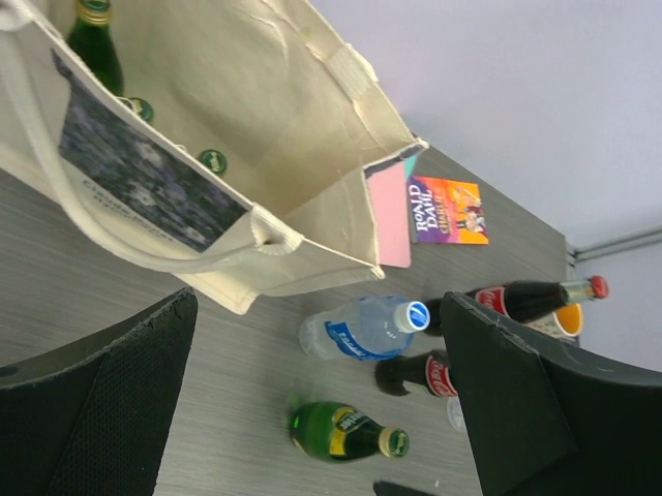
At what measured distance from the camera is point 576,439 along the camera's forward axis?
7.3 cm

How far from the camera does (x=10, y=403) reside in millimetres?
60

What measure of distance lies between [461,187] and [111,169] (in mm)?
651

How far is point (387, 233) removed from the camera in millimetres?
685

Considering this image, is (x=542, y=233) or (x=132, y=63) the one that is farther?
(x=542, y=233)

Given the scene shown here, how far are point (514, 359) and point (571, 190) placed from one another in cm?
90.4

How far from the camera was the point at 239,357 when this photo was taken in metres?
0.510

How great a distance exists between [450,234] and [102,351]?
72.8 cm

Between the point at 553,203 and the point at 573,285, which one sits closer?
the point at 573,285

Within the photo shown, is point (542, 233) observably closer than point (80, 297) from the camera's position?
No

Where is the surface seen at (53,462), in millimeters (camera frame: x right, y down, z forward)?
(-48, 37, 70)

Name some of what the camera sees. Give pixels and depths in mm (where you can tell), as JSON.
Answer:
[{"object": "water bottle", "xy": [357, 329]}, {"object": "green bottle", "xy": [94, 42], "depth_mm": 373}, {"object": "canvas bag", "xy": [239, 93], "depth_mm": 404}]

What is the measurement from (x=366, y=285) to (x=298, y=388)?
19.2cm

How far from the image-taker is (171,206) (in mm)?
366

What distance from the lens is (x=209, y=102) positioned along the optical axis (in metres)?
0.436

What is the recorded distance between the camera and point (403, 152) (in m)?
0.319

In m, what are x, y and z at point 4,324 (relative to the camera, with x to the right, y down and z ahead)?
(-0.325, 0.074, 0.399)

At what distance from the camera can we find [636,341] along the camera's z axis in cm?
86.9
